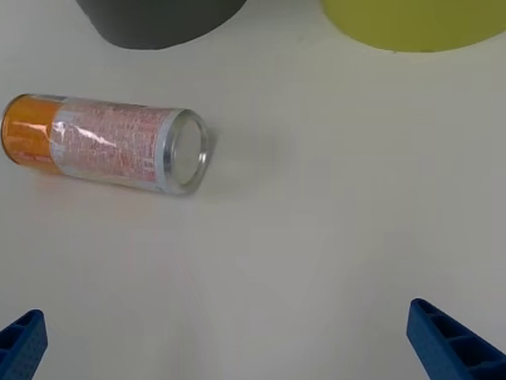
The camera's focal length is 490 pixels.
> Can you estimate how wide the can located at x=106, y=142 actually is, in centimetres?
5.2 centimetres wide.
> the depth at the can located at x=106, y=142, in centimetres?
The camera is 29.4 centimetres from the can located at x=106, y=142.
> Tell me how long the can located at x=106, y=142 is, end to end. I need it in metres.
My estimate is 0.140 metres.
